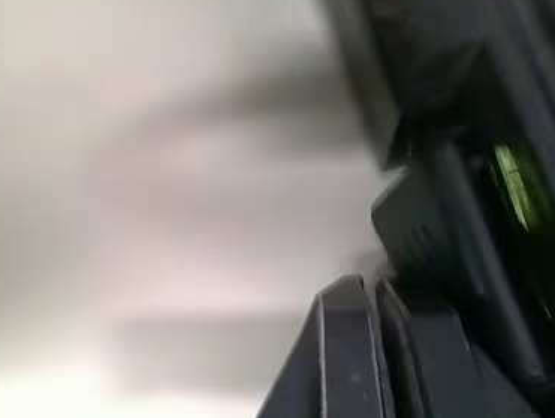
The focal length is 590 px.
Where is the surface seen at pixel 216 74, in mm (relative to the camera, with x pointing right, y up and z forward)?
(-12, 26, 116)

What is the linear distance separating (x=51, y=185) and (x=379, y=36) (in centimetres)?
7.0

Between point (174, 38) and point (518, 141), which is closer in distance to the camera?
point (518, 141)

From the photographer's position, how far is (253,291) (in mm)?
107

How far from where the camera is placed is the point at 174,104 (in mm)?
116

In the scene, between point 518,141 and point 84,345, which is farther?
point 84,345

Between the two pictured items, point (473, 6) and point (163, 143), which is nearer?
point (473, 6)

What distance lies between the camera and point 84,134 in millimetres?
119

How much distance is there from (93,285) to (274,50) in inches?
2.22

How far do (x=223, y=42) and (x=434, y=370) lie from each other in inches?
3.04

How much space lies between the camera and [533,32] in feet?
0.238

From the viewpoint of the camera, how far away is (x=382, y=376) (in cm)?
6.7

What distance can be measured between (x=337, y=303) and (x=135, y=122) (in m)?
0.061

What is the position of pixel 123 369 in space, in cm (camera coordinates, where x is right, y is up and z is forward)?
(-2.8, -2.9, 10.6)

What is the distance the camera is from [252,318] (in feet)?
0.347

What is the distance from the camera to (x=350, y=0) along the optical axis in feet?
0.311

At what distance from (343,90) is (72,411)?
7.7 centimetres

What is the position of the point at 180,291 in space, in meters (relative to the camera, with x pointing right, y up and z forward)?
(-0.018, -0.015, 0.108)

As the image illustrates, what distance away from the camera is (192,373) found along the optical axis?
104 millimetres

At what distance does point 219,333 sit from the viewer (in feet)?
0.346

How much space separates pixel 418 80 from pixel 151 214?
5.6cm
